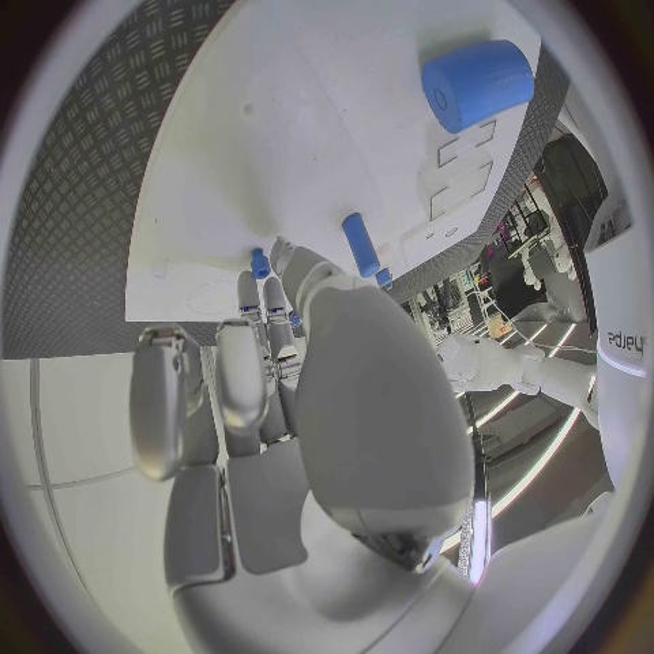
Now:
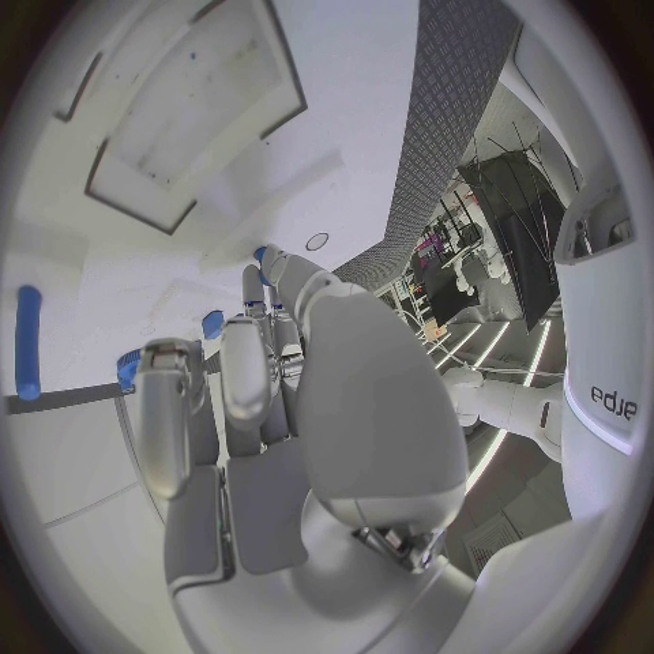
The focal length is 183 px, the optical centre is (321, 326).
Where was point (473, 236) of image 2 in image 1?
[540, 224]
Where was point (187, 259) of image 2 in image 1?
[403, 232]
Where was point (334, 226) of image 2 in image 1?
[459, 224]
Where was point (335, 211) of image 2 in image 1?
[463, 217]
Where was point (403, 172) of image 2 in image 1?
[495, 194]
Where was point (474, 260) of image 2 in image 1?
[541, 251]
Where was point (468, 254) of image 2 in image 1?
[535, 243]
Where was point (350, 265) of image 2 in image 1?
[452, 248]
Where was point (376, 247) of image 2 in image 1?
[470, 236]
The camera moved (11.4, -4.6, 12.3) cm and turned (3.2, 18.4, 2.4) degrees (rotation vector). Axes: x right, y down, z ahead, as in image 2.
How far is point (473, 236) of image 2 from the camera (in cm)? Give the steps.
In image 1: (540, 224)
Lens distortion: too large to triangulate
Estimated depth ≈ 176.2 cm
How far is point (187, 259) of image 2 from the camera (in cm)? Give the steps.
In image 1: (403, 232)
Lens distortion: too large to triangulate
Estimated depth ≈ 9.7 cm
